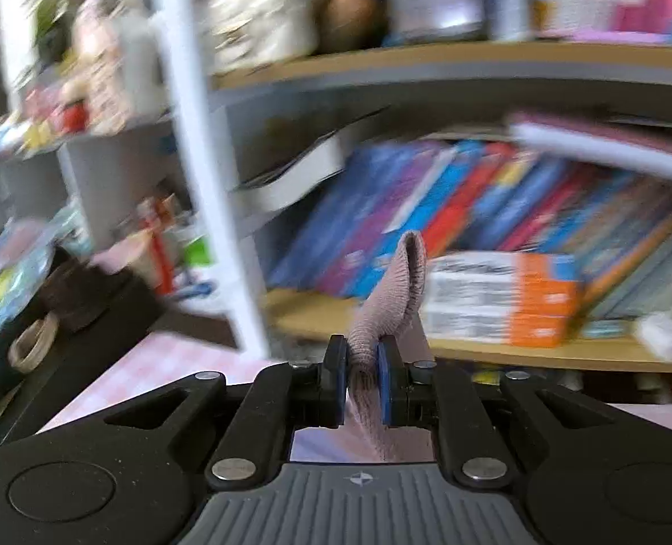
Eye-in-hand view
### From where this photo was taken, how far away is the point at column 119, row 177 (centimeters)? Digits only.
78.5

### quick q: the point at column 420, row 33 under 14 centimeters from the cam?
No

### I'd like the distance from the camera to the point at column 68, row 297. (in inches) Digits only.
20.8

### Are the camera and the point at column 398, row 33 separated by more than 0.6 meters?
No

